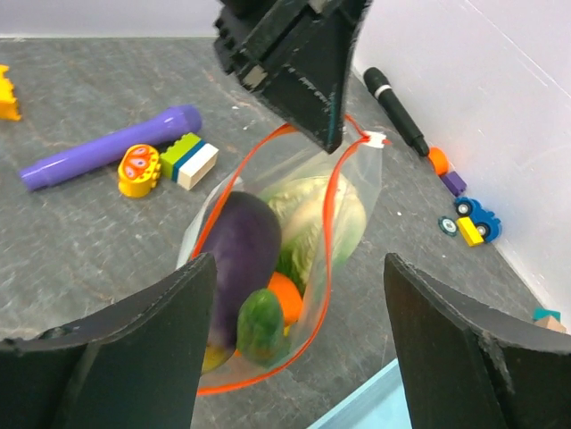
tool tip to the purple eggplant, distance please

About 0.127 m from the purple eggplant.

